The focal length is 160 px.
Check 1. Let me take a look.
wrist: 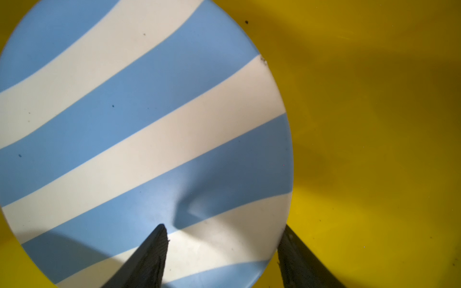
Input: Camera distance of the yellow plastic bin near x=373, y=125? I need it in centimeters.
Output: 11.2 centimetres
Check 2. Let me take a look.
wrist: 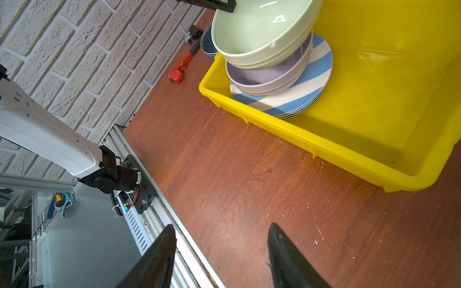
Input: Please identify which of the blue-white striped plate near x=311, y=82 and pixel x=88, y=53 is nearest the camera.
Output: The blue-white striped plate near x=311, y=82
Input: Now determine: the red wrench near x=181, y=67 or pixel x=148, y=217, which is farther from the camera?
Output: The red wrench near x=181, y=67
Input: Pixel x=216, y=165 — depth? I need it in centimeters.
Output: 39.3 centimetres
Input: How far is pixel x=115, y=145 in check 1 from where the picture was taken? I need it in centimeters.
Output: 9.5 centimetres
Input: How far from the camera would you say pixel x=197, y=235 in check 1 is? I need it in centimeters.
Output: 9.5 centimetres
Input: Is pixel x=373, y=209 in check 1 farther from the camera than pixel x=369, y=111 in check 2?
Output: No
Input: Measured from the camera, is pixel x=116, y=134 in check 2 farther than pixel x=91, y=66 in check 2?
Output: Yes
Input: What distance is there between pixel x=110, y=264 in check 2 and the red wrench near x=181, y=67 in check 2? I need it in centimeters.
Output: 60.2 centimetres
